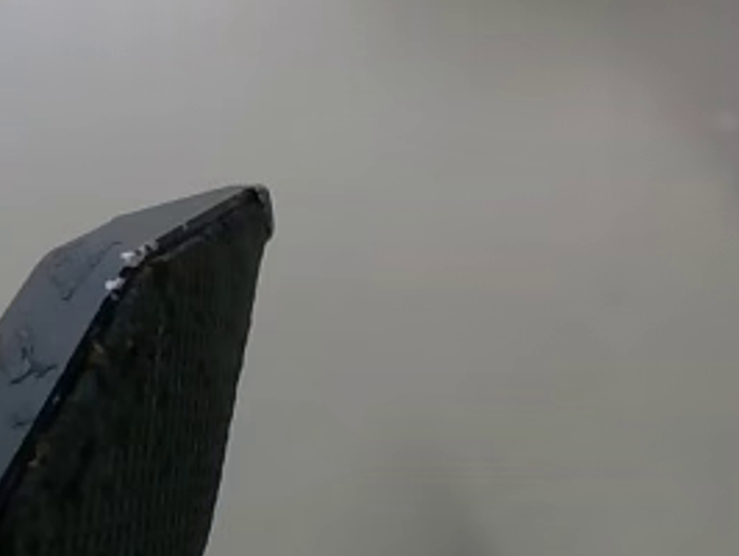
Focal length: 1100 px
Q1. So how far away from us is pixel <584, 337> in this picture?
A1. 19.5 cm.

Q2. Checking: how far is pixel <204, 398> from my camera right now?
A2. 8.9 cm.

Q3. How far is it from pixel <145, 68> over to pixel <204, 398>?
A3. 16.8 cm.

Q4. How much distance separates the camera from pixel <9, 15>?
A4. 25.6 cm.

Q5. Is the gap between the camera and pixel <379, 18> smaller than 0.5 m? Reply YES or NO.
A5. YES.

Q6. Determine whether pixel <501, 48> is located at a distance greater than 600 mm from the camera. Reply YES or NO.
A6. NO.

